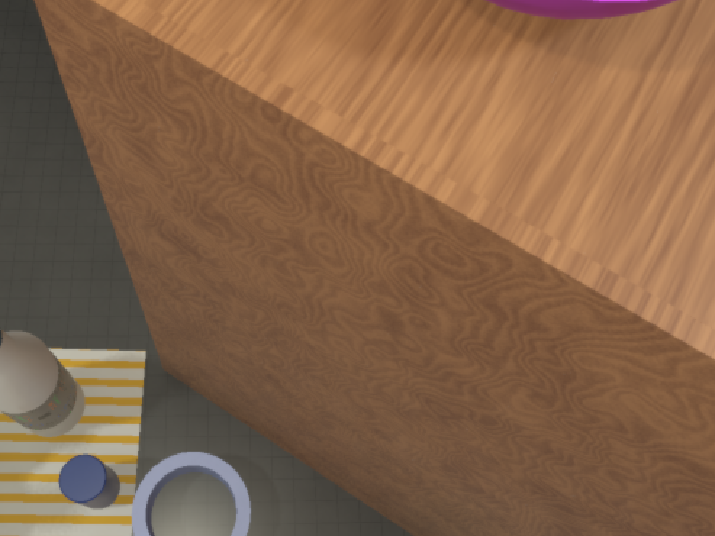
**Question:** What is the depth value of the surface at (x=29, y=420)? In mm, please.
**Answer:** The distance between the camera and the surface at (x=29, y=420) comes out to 566 mm.

**Question:** What is the depth value of the surface at (x=624, y=326)? In mm, please.
**Answer:** Measured from the camera, the surface at (x=624, y=326) is 209 mm away.

**Question:** Taking depth into account, what's the distance between the surface at (x=624, y=326) and the surface at (x=63, y=535)? In mm, please.
**Answer:** The direct distance between the surface at (x=624, y=326) and the surface at (x=63, y=535) works out to 567 mm.

**Question:** If I'm looking through this camera, how far away is the surface at (x=689, y=309)? In mm, please.
**Answer:** The camera sees the surface at (x=689, y=309) at a depth of 205 mm.

**Question:** Depth reading at the surface at (x=457, y=416)? In mm, please.
**Answer:** From the lens, the surface at (x=457, y=416) is about 341 mm away.

**Question:** Can you tell how far the surface at (x=63, y=535) is from the camera? In mm, please.
**Answer:** The range from the camera to the surface at (x=63, y=535) is 614 mm.

